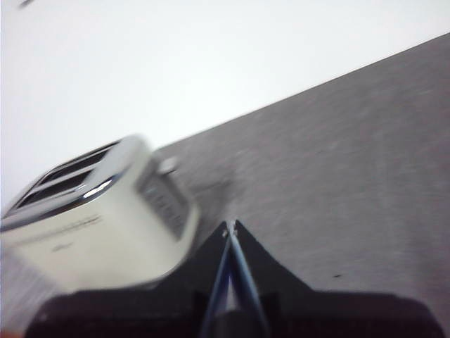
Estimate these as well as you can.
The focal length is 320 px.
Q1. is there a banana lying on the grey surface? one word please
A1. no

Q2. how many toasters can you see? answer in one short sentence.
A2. there is one toaster.

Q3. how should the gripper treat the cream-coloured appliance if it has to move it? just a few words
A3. grip its sides gently, keep it upright

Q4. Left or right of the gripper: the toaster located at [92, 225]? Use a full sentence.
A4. In this image, the toaster located at [92, 225] sits on the gripper's left.

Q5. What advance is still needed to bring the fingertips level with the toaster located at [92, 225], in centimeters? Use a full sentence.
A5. The along-axis distance from the fingertips to the toaster located at [92, 225] works out to 23.2 centimeters.

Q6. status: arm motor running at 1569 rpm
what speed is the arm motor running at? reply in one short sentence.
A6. the arm motor is running at 1569 rpm.

